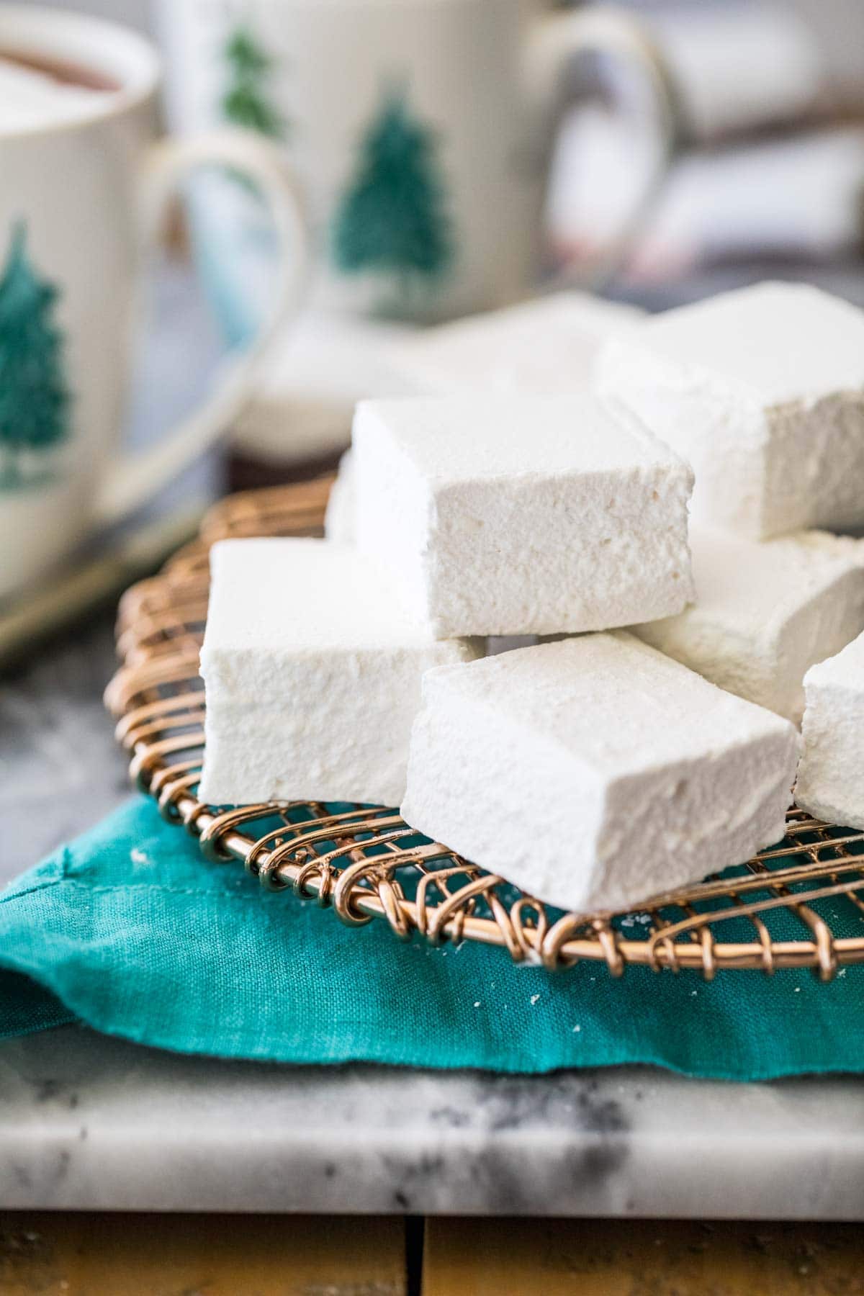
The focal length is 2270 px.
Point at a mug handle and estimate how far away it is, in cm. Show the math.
Position in the image: (255, 356)
Opposite edges: (119, 518), (251, 134)
Size in pixels = √((251 - 119)² + (518 - 134)²) = 406 px
Physical size ≈ 7.1 cm
Depth = focal length × physical size / size in pixels = 2270 × 7.1 / 406 = 39.7 cm
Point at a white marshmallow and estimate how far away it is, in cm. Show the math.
Position in the image: (596, 771)
Opposite edges: (410, 756), (790, 787)
Size in pixels = √((790 - 410)² + (787 - 756)²) = 381 px
Physical size ≈ 5.0 cm
Depth = focal length × physical size / size in pixels = 2270 × 5.0 / 381 = 29.8 cm
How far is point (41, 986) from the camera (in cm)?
30.0
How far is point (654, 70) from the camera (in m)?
0.43
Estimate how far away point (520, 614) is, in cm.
31.5
